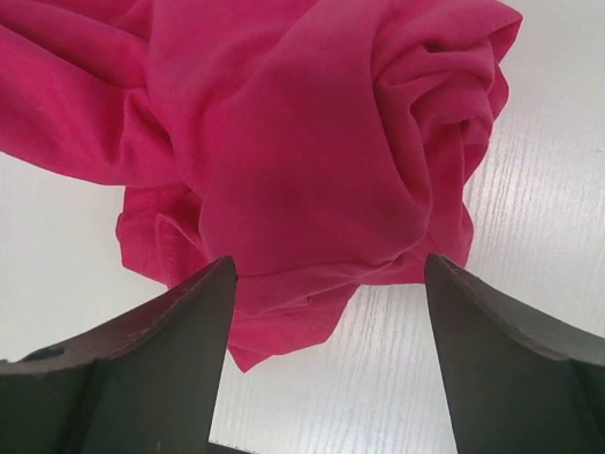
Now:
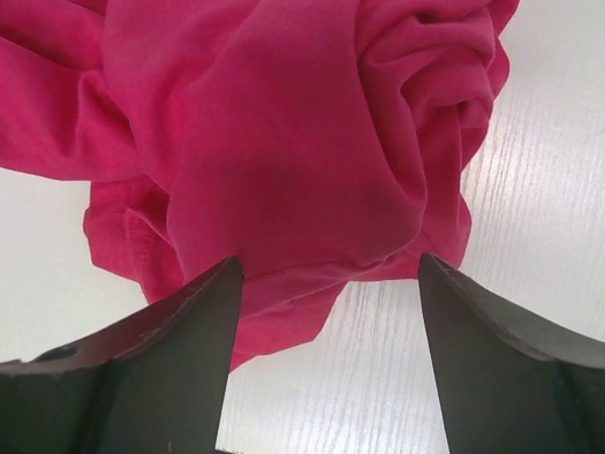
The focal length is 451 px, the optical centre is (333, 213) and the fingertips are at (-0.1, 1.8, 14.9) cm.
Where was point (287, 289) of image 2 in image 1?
[304, 286]
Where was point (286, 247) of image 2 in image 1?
[306, 246]
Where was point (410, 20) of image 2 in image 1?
[419, 49]
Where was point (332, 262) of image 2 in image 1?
[346, 260]
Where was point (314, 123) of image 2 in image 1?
[333, 138]
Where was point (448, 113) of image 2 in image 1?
[452, 130]
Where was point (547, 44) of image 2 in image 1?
[544, 71]
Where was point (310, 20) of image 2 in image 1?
[332, 47]
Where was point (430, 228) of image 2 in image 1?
[435, 233]
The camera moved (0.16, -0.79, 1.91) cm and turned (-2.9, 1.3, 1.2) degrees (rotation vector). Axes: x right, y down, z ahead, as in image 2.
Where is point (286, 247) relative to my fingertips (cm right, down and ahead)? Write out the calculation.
Match in image 1: (306, 246)
Lens distortion: small
Without the rotation = (306, 246) rotated by (2.9, -1.3, -1.2) degrees = (296, 224)
Shift in y = 224 - 247 = -23 px
Pixels from centre = 224 - 213 = 11 px
Depth = (focal length * move down - pixels from centre * move ahead) / shift = (451 * (-0.79) - 11 * 1.91) / (-23) = (-356.29 - 21.01) / (-23) = -377.3 / (-23) = 16.4 cm
Right of the camera = (x - centre x) * depth / focal length = (286 - 333) * 16.4 / 451 = -1.7 cm
Down from the camera = (y - centre y) * depth / focal length = (247 - 213) * 16.4 / 451 = 1.2 cm
From the fingertips = (right, down, depth) - fingertips = (-1.7, 1.2, 16.4) - (-0.1, 1.8, 14.9) = (-1.6, -0.6, 1.5) cm
Would the fingertips close on that exact spot? maybe
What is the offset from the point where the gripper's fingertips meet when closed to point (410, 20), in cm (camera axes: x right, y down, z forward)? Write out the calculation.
Match in image 1: (419, 49)
Lens distortion: small
Without the rotation = (419, 49) rotated by (2.9, -1.3, -1.2) degrees = (406, 22)
Shift in x = 406 - 410 = -4 px, too small to triangulate
Estimated depth ≈ 14.1 cm
Right of the camera = (x - centre x) * depth / focal length = (410 - 333) * 14.1 / 451 = 2.4 cm
Down from the camera = (y - centre y) * depth / focal length = (20 - 213) * 14.1 / 451 = -6.0 cm
From the fingertips = (right, down, depth) - fingertips = (2.4, -6.0, 14.1) - (-0.1, 1.8, 14.9) = (2.5, -7.8, -0.8) cm
Would the fingertips close on that exact spot? no
